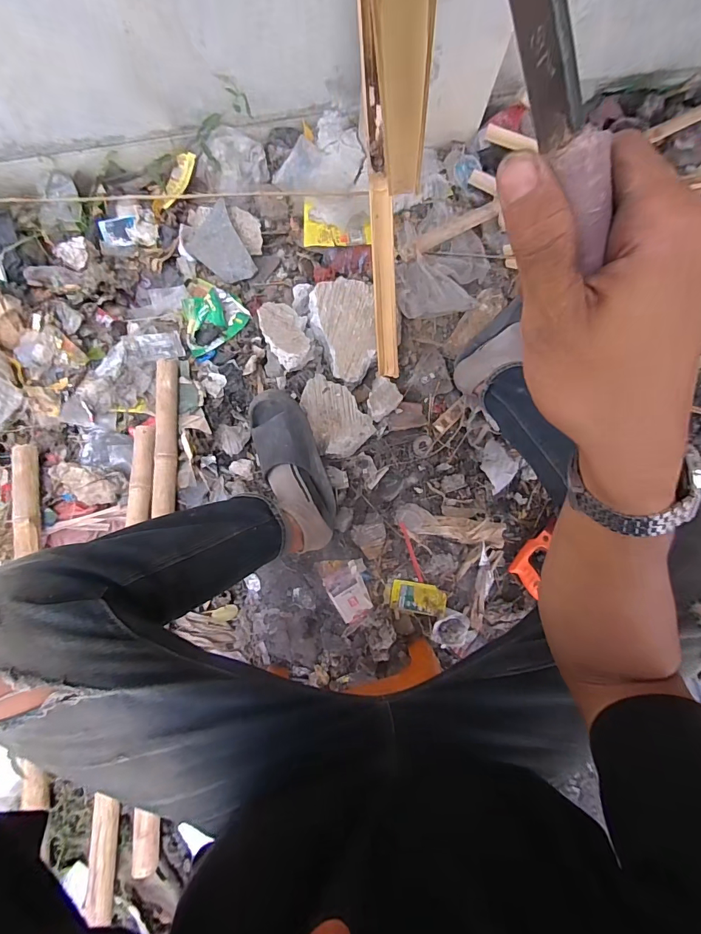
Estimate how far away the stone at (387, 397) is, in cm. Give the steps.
Opposite edges: (368, 413), (397, 388)
True span ≈ 8.0 cm
Span in pixels = √((397 − 368)² + (413 − 388)²) = 38 px
Focal length ≈ 400 px
Distance = focal length × true span / span in pixels = 400 × 8.0 / 38 = 84.2 cm
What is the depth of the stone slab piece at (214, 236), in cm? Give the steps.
Opposite edges: (201, 209), (237, 283)
True span ≈ 18.1 cm
Span in pixels = √((237 − 201)² + (283 − 209)²) = 82 px
Distance = focal length × true span / span in pixels = 400 × 18.1 / 82 = 88.3 cm
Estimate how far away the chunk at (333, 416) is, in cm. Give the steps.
Opposite edges: (307, 380), (360, 448)
True span ≈ 17.3 cm
Span in pixels = √((360 − 307)² + (448 − 380)²) = 86 px
Distance = focal length × true span / span in pixels = 400 × 17.3 / 86 = 80.5 cm
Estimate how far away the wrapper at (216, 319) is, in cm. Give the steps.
Opposite edges: (201, 279), (201, 360)
True span ≈ 17.7 cm
Span in pixels = 360 − 279 = 81 px
Distance = focal length × true span / span in pixels = 400 × 17.7 / 81 = 87.4 cm
